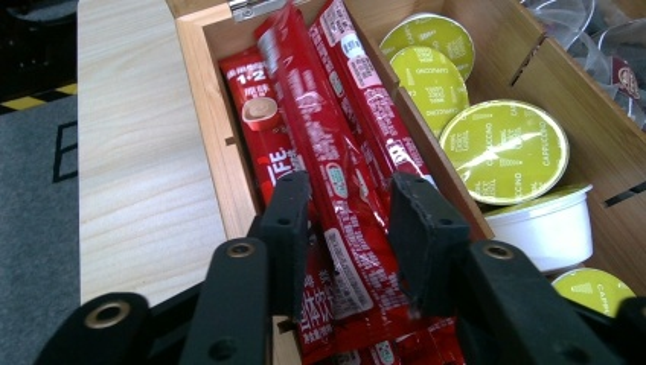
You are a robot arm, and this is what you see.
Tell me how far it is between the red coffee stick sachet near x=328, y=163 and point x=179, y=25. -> 10.5 centimetres
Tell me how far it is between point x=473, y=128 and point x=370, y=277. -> 10.6 centimetres
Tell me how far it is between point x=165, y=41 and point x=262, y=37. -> 13.8 centimetres
